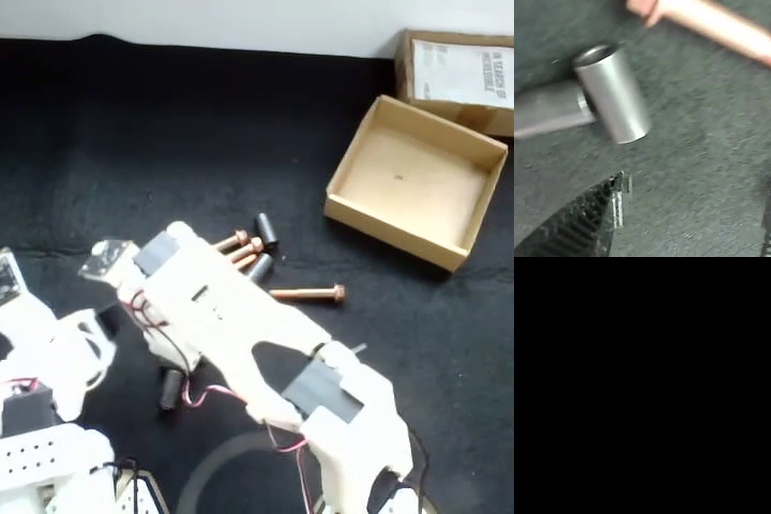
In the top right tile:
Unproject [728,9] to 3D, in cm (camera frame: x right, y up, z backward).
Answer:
(3.0, 4.1, -11.9)

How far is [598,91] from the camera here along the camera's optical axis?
131 mm

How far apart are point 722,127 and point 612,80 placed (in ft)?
0.18

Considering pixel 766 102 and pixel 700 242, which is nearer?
pixel 766 102

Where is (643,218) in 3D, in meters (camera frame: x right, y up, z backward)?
(0.001, -0.050, -0.188)

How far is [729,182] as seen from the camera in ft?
0.55

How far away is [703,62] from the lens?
0.433ft

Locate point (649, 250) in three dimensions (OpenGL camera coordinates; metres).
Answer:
(0.004, -0.073, -0.204)

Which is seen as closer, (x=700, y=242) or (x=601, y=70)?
(x=601, y=70)

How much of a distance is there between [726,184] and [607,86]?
81mm

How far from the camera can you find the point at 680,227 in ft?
0.62

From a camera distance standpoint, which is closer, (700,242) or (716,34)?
(716,34)

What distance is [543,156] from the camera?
0.540 ft

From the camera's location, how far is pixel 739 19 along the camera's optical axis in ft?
0.39

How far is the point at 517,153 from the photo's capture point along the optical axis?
0.540ft

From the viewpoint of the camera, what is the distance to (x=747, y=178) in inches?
6.52

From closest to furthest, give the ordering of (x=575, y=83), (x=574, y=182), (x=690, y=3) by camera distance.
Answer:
1. (x=690, y=3)
2. (x=575, y=83)
3. (x=574, y=182)

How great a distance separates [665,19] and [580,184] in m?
0.09

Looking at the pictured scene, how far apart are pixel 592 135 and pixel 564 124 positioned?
1.5 cm

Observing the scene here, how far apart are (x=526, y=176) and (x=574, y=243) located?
8.9cm

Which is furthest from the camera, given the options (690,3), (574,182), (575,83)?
(574,182)

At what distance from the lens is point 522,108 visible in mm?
146

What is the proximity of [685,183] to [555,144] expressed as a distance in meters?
0.07
